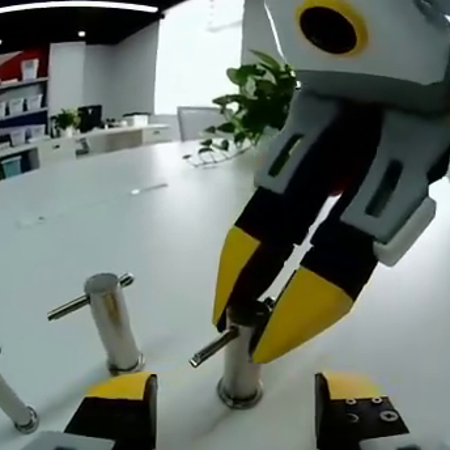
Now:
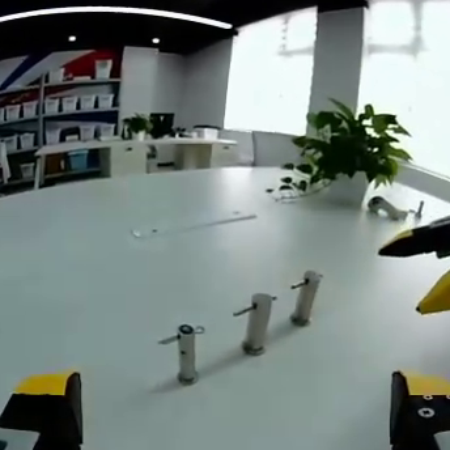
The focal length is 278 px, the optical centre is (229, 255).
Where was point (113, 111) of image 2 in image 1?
[42, 112]
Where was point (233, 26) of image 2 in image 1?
[159, 9]
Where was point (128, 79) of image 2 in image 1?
[56, 76]
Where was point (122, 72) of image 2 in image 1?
[49, 70]
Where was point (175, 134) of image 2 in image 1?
[105, 125]
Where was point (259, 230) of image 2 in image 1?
[168, 198]
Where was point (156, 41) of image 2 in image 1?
[82, 34]
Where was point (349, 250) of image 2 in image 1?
hidden
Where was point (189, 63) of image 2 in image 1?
[116, 52]
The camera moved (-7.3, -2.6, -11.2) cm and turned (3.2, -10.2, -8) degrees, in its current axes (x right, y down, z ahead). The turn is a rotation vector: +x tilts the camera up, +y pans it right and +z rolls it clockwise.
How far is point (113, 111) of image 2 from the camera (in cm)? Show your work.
Match in image 1: (42, 112)
Lens distortion: too large to triangulate
Depth: about 436.5 cm
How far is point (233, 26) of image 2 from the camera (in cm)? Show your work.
Match in image 1: (159, 9)
Lens distortion: too large to triangulate
Depth: about 344.1 cm
